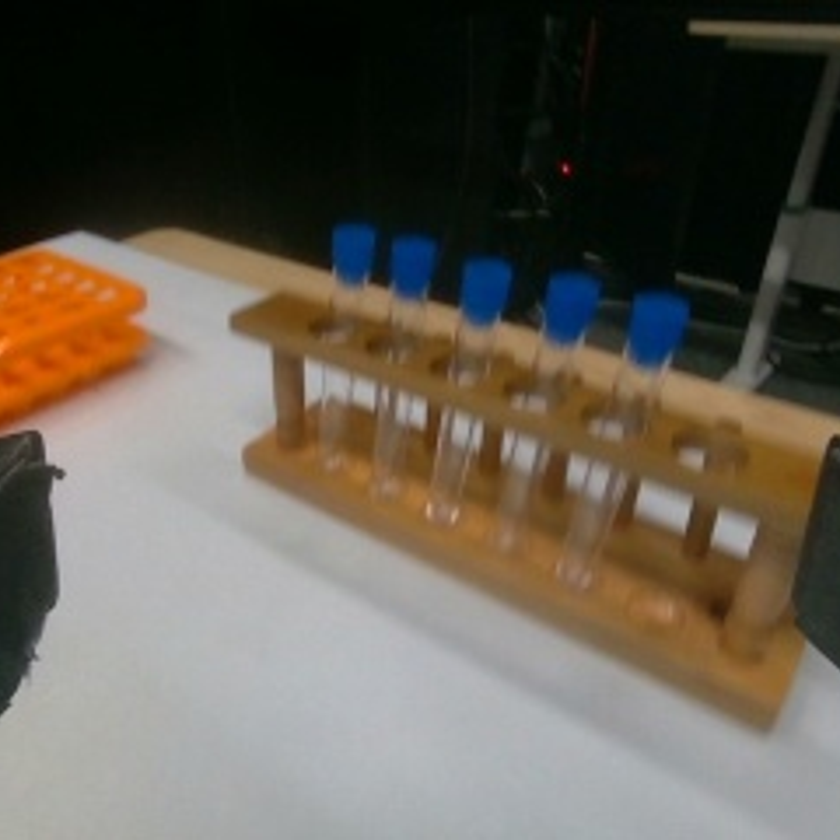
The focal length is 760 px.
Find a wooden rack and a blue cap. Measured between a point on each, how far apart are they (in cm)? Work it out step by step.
Wooden rack: pixel (684, 610), depth ≈ 27.3 cm
Blue cap: pixel (659, 323), depth ≈ 22.8 cm
Offset across the image ≈ 10.1 cm
Depth offset = 27.3 - 22.8 = 4.5 cm
Straight-line distance = sqrt(offset across the image^2 + depth offset^2) = sqrt(10.1^2 + 4.5^2) = 11.1 cm
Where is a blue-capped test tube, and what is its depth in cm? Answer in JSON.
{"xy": [488, 271], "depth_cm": 26.0}
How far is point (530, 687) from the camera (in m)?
0.26
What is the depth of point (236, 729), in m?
0.25
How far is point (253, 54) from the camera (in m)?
1.54
